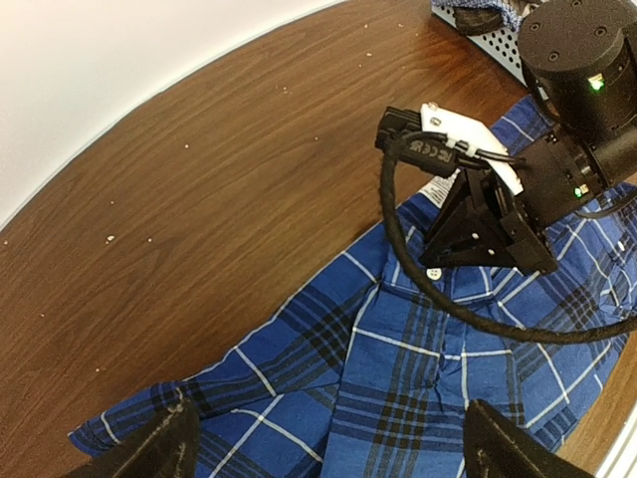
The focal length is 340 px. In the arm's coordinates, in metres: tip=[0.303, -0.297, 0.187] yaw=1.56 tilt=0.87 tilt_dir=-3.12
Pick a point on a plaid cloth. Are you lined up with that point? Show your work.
Plaid cloth: at (354, 383)
Going straight down, the gripper lands at: (335, 409)
Error right in the image: about 0.014 m
Error up in the image: about 0.018 m
Image right, in the arm's axes = (cos(yaw), sin(yaw)) = (cos(1.56), sin(1.56)) = (0.011, 1.000)
Image up, in the arm's axes = (-sin(yaw), cos(yaw)) = (-1.000, 0.011)
Move = error right * image right + error up * image up = 0.014 * (0.011, 1.000) + 0.018 * (-1.000, 0.011) = (-0.018, 0.014) m
New position = tip + move = (0.303, -0.297) + (-0.018, 0.014) = (0.285, -0.283) m
Length of the move = sqrt((-0.018)^2 + 0.014^2) = 0.023 m
Lined up (within 0.02 m)? 0.023 >= 0.02, so no
